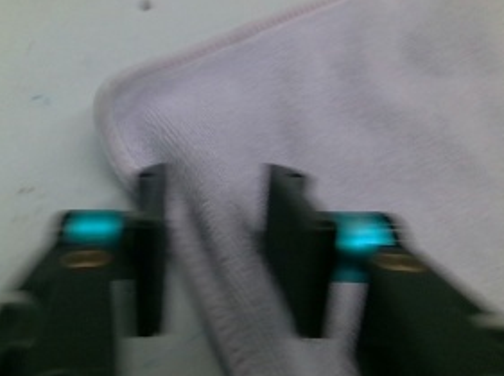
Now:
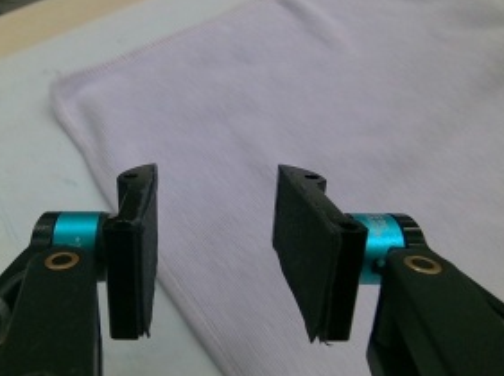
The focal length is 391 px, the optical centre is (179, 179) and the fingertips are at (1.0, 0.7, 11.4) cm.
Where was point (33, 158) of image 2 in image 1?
out of view
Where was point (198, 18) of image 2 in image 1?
out of view
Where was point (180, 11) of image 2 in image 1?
out of view
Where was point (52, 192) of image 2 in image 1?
[13, 110]
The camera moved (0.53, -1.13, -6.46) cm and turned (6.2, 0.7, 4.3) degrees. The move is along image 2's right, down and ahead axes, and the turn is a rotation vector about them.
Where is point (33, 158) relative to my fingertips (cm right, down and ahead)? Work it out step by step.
Same point in image 1: out of view, so can't triangulate
Estimated depth ≈ 20.9 cm
Right of the camera = (x - centre x) * depth / focal length = (33 - 179) * 20.9 / 391 = -7.8 cm
Down from the camera = (y - centre y) * depth / focal length = (158 - 179) * 20.9 / 391 = -1.1 cm
Offset = (right, down, depth) - fingertips = (-7.8, -1.1, 20.9) - (1.0, 0.7, 11.4) = (-8.8, -1.8, 9.5) cm
Would closing now pinch that exact spot? no
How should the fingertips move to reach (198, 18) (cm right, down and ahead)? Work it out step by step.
Same point in image 1: out of view, so can't triangulate
Estimated depth ≈ 27.7 cm
Right of the camera = (x - centre x) * depth / focal length = (198 - 179) * 27.7 / 391 = 1.3 cm
Down from the camera = (y - centre y) * depth / focal length = (18 - 179) * 27.7 / 391 = -11.4 cm
Offset = (right, down, depth) - fingertips = (1.3, -11.4, 27.7) - (1.0, 0.7, 11.4) = (0.3, -12.1, 16.3) cm
Would closing now pinch that exact spot? no
